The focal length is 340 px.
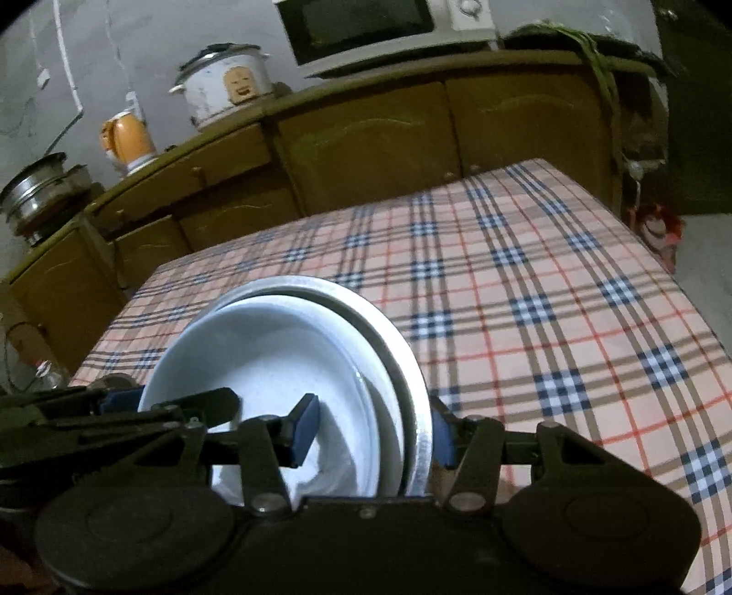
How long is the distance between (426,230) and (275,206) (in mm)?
465

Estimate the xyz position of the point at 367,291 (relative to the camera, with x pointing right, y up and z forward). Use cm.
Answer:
(0.0, 3.5, 39.8)

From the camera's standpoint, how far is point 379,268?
16.86 inches

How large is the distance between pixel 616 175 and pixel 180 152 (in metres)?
1.064

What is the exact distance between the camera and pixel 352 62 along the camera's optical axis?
0.594 metres

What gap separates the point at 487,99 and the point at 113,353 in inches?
33.23

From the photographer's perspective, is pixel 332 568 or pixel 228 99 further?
pixel 228 99

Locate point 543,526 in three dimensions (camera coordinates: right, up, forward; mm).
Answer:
(30, -35, 45)

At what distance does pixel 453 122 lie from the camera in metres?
0.596

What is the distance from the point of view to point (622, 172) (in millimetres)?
576

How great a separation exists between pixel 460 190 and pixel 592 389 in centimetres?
43.4

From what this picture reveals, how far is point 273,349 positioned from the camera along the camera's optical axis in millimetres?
157

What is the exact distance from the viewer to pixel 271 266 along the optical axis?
0.518m

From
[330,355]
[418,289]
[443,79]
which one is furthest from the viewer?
[443,79]

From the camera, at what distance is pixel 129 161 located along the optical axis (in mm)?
815

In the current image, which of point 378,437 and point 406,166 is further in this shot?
point 406,166

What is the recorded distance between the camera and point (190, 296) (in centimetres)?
52.7
